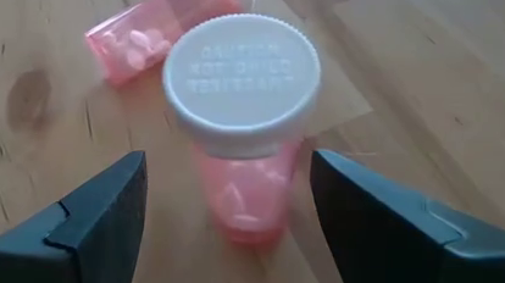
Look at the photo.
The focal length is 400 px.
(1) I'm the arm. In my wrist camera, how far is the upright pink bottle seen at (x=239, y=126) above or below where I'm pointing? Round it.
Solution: Shift 3 cm up to line up.
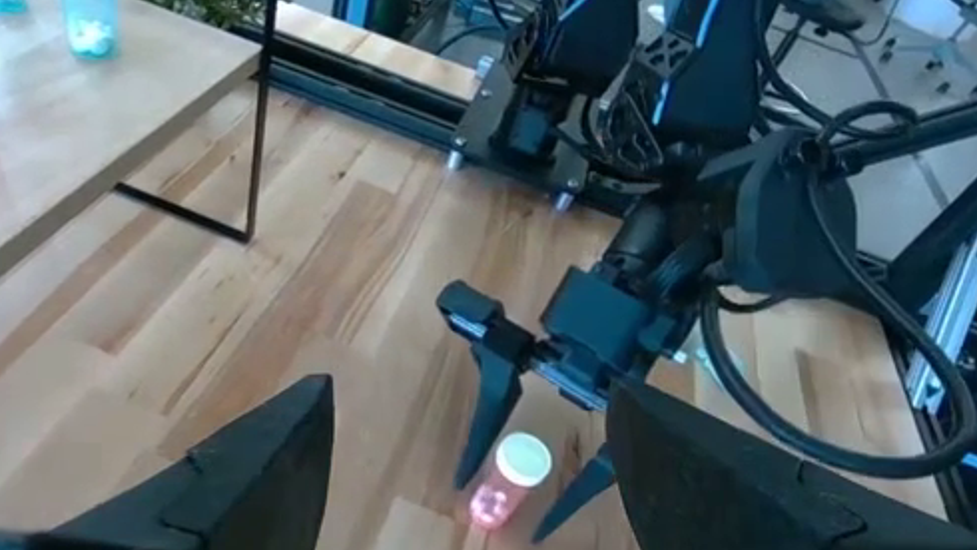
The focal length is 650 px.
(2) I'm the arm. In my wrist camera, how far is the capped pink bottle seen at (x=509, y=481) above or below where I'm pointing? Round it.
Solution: Shift 14 cm down to line up.
